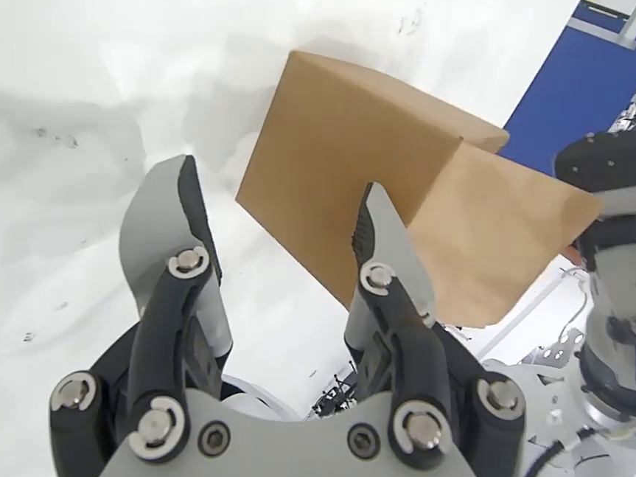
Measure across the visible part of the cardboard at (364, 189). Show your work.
True span: about 14.1 cm
Edges: (258, 139), (539, 272)
Span in pixels = sqrt((539 - 258)^2 + (272 - 139)^2) = 311 px
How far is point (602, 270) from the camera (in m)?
0.194
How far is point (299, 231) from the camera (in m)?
0.159
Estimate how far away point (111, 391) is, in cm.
7.4
